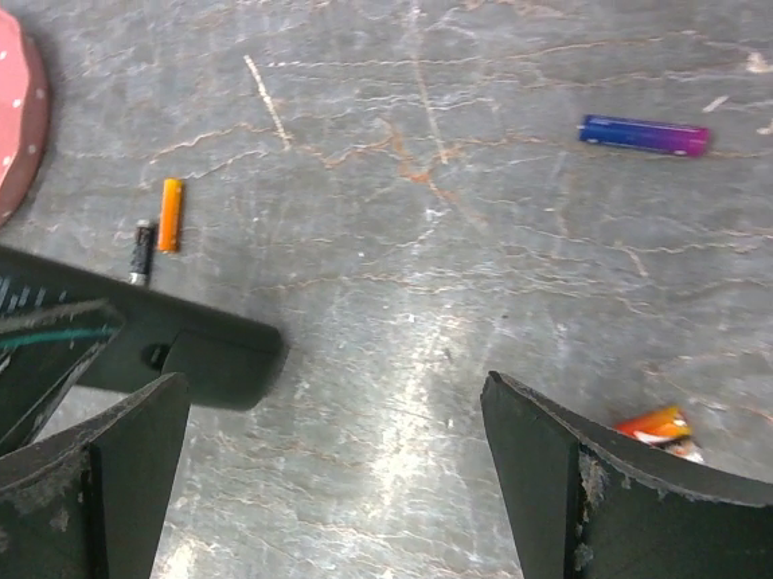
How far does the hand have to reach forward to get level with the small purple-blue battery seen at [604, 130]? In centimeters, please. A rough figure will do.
10 cm
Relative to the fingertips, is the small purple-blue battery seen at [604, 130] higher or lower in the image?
higher
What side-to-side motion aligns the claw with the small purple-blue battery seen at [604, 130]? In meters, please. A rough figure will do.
right: 0.11 m
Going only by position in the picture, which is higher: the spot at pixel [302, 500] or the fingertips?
the fingertips
